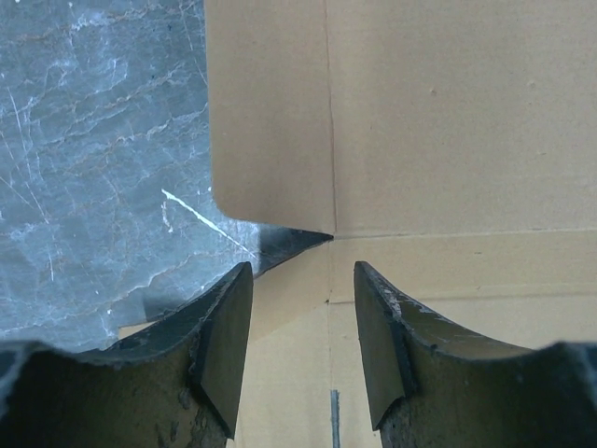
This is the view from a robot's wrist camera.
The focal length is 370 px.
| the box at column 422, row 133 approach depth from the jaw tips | 2.9 inches |
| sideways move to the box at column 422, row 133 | 2.5 inches to the right |
